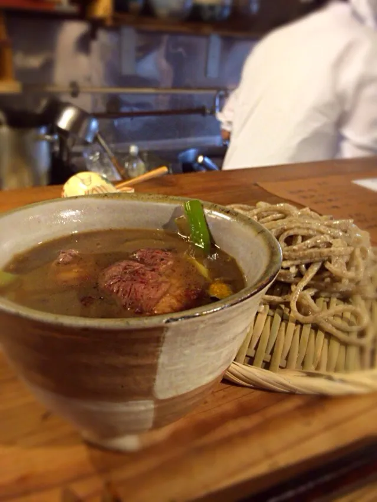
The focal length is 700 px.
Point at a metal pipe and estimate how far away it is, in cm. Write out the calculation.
Position in the image: (114, 91)
Endpoints: (22, 89), (226, 91)
Size in pixels = √((226 − 22)² + (91 − 89)²) = 204 px
Actual size ≈ 77.7 cm
Distance = focal length × actual size / size in pixels = 700 × 77.7 / 204 = 266.6 cm
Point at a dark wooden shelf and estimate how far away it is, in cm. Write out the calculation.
Position in the image: (184, 26)
Endpoints: (112, 19), (264, 33)
Size in pixels = √((264 − 112)² + (33 − 19)²) = 153 px
Actual size ≈ 57.9 cm
Distance = focal length × actual size / size in pixels = 700 × 57.9 / 153 = 264.9 cm
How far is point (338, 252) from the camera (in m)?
1.057
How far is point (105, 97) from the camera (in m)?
2.757
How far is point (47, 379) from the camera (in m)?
0.820
